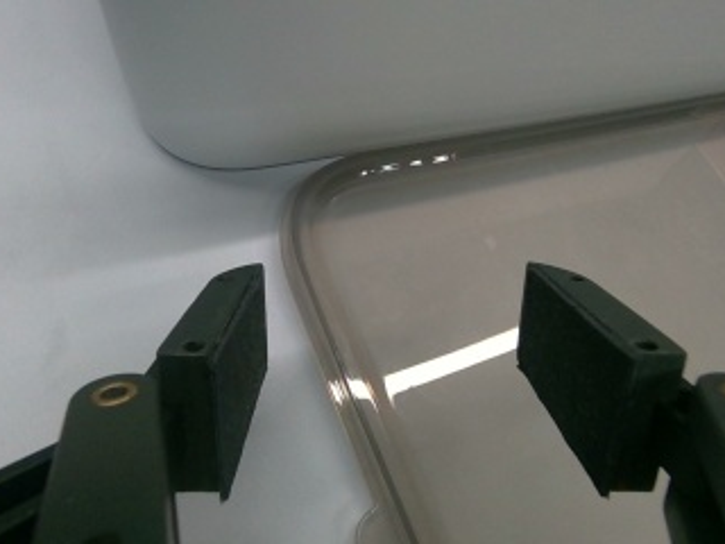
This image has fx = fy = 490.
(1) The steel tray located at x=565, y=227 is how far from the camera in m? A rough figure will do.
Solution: 0.17 m
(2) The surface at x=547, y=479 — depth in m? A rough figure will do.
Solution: 0.12 m
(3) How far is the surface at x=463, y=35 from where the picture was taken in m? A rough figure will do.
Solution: 0.13 m
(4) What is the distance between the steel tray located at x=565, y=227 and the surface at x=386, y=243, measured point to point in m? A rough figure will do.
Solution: 0.07 m
